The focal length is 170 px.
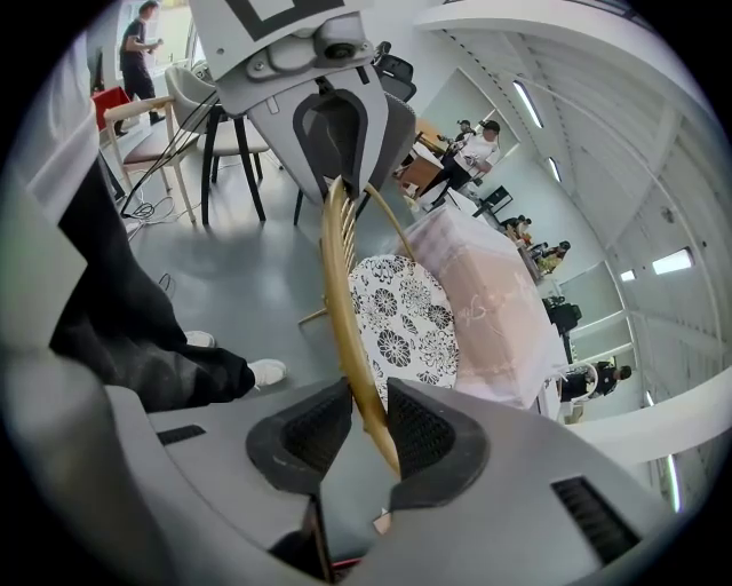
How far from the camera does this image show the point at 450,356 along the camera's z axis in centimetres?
42.2

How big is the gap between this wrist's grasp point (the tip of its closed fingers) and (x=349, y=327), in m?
0.031

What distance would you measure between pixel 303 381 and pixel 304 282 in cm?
47.4

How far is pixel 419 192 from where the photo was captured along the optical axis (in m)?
1.986

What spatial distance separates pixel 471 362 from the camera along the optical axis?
39.9 cm

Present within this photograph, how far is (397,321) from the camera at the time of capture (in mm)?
440

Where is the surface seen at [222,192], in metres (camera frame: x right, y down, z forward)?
(-0.934, -0.635, 0.805)

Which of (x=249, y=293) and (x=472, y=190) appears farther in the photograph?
(x=472, y=190)

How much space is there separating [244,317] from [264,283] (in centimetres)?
18.8

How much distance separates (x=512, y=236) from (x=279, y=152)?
4.844m

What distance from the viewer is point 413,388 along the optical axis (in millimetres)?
90

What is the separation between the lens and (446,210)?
1.562 ft

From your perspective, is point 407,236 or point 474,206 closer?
point 407,236

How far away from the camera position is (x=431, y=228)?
52.6cm

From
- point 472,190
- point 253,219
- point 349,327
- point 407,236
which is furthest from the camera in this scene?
point 472,190

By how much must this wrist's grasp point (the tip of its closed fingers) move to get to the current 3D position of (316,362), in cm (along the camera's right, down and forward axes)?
(-23.0, 25.8, 61.4)

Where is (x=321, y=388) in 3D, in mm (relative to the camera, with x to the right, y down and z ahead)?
(-27, 54, 88)

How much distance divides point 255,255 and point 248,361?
50.8cm

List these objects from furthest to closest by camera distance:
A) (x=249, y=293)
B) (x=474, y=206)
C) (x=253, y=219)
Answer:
(x=474, y=206)
(x=253, y=219)
(x=249, y=293)

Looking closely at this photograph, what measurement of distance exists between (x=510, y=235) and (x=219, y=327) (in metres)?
5.096

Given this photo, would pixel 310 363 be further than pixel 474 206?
No

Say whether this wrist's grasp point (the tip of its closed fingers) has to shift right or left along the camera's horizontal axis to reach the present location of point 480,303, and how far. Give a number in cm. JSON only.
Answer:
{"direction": "right", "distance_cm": 28.6}

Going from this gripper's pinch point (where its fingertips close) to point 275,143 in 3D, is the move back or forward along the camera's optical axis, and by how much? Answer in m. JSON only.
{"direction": "back", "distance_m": 0.018}

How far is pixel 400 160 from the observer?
23.68 inches

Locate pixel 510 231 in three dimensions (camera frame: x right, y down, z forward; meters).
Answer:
(3.409, -1.472, 3.352)

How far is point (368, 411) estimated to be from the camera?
0.325 ft

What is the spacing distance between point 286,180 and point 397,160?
3.095 ft
